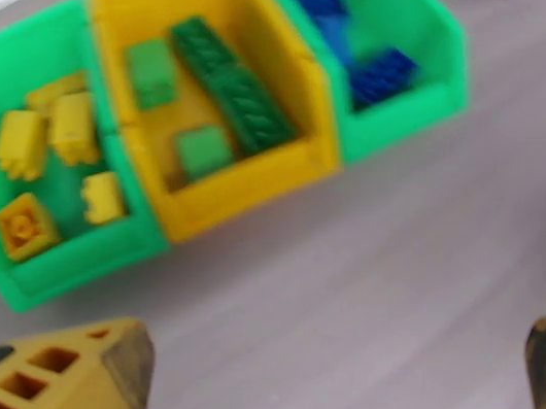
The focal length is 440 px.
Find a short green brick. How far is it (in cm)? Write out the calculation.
Location: (203, 149)
Edges: (180, 159), (226, 140)
Span in pixels = sqrt((226 - 180)^2 + (159 - 140)^2) = 50 px
True span: about 3.4 cm
Distance from the camera = focal length * true span / span in pixels = 440 * 3.4 / 50 = 29.9 cm
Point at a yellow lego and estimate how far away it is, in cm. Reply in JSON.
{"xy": [21, 149], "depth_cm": 23.6}
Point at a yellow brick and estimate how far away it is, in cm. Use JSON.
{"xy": [72, 141], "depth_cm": 25.0}
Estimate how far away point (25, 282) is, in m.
0.194
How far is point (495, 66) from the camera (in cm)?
40.6
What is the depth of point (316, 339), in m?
0.257
